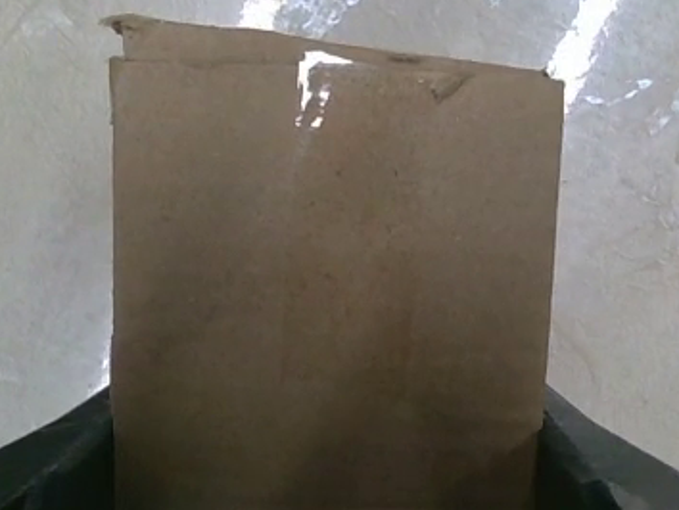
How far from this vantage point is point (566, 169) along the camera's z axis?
0.703 ft

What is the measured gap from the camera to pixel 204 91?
3.89 inches

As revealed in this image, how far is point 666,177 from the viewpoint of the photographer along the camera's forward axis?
8.49 inches

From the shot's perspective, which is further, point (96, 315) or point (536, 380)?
point (96, 315)

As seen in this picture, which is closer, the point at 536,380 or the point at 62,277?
the point at 536,380

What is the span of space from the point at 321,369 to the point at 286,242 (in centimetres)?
1.8

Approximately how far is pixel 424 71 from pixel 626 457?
0.056 meters

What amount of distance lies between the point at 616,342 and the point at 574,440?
0.436ft

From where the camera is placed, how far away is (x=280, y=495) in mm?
106

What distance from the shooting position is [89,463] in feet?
0.324

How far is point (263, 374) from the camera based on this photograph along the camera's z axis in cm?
10.3

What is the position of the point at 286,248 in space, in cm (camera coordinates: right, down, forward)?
(-0.7, -0.1, 10.1)

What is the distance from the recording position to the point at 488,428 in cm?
10.4

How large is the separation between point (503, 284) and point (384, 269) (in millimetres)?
16

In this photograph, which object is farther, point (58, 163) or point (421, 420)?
point (58, 163)

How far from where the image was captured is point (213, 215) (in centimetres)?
10.1

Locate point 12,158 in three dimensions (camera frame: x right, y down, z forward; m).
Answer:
(-0.090, -0.027, 0.209)

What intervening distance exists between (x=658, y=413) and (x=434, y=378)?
0.497 ft

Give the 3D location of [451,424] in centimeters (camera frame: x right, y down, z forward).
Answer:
(1.6, 2.4, 10.4)

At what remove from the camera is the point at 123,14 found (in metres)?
0.205
